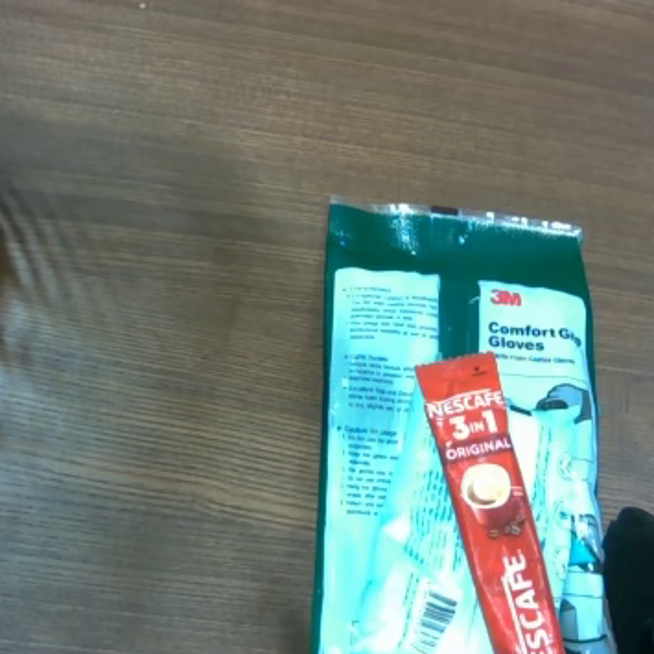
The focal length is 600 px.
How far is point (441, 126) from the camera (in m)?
0.345
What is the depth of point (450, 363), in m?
0.241
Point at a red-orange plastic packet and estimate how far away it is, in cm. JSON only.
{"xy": [459, 380], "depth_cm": 23.8}
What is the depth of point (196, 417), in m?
0.275
